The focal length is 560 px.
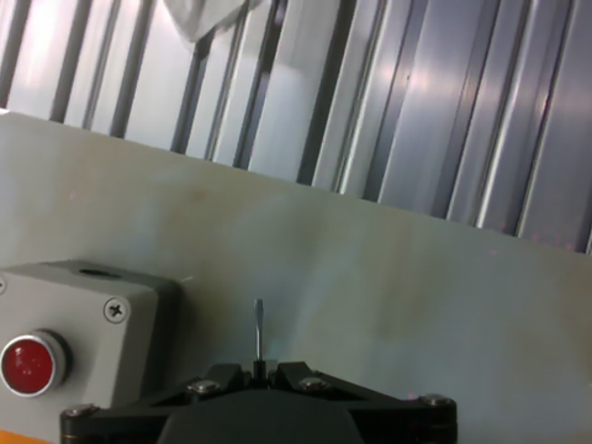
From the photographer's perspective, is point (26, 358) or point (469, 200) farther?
point (469, 200)

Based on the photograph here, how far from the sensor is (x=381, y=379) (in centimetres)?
32.4

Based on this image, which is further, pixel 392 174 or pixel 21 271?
pixel 392 174

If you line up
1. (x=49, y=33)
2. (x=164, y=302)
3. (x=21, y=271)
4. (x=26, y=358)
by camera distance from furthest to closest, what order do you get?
(x=49, y=33) > (x=164, y=302) > (x=21, y=271) > (x=26, y=358)

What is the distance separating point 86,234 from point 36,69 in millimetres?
109

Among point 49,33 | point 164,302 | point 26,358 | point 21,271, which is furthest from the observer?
point 49,33

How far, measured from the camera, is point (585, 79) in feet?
1.057

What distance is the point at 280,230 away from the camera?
33.0 centimetres

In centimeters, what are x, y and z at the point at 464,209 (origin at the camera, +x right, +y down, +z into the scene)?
(9.6, -0.7, 32.5)

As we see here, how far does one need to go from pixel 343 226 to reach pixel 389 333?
2.63 inches

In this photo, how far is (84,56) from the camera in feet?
1.122

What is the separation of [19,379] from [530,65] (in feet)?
1.020

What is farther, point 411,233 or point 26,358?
point 411,233

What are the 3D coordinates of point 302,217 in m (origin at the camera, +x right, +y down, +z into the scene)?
(0.004, -0.003, 0.329)

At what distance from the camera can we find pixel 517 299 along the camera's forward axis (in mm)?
320

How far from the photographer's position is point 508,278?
1.053 ft

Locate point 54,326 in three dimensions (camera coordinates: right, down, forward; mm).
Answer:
(-111, 48, 253)

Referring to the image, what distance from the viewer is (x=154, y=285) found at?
0.995 ft

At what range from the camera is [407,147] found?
32.8 cm

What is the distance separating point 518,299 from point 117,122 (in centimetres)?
25.8

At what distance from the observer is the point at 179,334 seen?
33.3 centimetres

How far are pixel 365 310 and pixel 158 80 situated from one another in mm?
186

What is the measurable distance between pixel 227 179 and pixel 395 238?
0.105m
